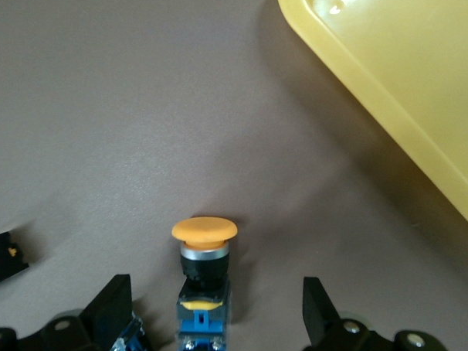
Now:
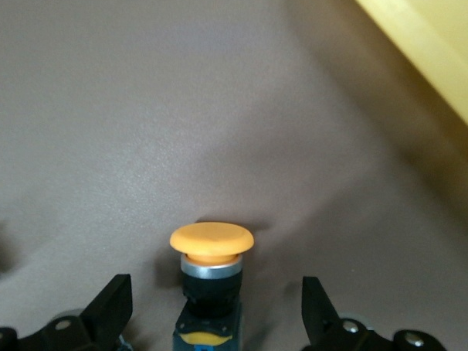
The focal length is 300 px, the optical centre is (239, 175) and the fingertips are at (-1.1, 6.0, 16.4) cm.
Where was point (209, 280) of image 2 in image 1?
[203, 261]
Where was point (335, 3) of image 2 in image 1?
[297, 41]
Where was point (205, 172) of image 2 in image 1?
[197, 176]
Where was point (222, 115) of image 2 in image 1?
[210, 131]
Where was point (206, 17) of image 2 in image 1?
[194, 51]
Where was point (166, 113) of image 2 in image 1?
[164, 130]
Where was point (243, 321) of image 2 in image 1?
[231, 295]
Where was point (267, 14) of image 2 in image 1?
[243, 49]
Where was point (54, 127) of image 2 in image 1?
[71, 143]
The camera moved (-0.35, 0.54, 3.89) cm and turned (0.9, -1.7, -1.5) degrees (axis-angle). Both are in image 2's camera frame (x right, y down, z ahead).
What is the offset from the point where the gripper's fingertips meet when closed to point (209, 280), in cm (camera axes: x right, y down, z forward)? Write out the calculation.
Same point in image 1: (203, 261)
Lens distortion: small
Corrected for the turn = (203, 261) rotated by (-0.9, 1.7, 1.5) degrees = (210, 265)
Disparity in y = 265 − 280 = -15 px
Pixels from centre = 265 − 175 = 90 px
Depth = (focal length × move down − pixels from centre × move ahead) / disparity = (300 × 0.54 − 90 × 3.89) / (-15) = (162 − 350.1) / (-15) = -188.1 / (-15) = 12.5 cm
Right of the camera = (x − centre x) × depth / focal length = (209 − 239) × 12.5 / 300 = -1.2 cm
Down from the camera = (y − centre y) × depth / focal length = (280 − 175) × 12.5 / 300 = 4.4 cm
From the fingertips = (right, down, depth) − fingertips = (-1.2, 4.4, 12.5) − (-1.1, 6.0, 16.4) = (-0.1, -1.6, -3.9) cm
Is that point where the fingertips would close? no
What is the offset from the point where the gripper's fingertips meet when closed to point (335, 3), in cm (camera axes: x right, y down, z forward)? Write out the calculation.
Same point in image 1: (297, 41)
Lens distortion: small
Corrected for the turn = (297, 41) rotated by (-0.9, 1.7, 1.5) degrees = (309, 47)
Disparity in y = 47 − 3 = 44 px
Pixels from centre = 47 − 175 = -128 px
Depth = (focal length × move down − pixels from centre × move ahead) / disparity = (300 × 0.54 − (-128) × 3.89) / 44 = (162 − (-497.92)) / 44 = 659.92 / 44 = 15.0 cm
Right of the camera = (x − centre x) × depth / focal length = (335 − 239) × 15.0 / 300 = 4.8 cm
Down from the camera = (y − centre y) × depth / focal length = (3 − 175) × 15.0 / 300 = -8.6 cm
From the fingertips = (right, down, depth) − fingertips = (4.8, -8.6, 15.0) − (-1.1, 6.0, 16.4) = (5.9, -14.6, -1.4) cm
Is that point where the fingertips would close? no
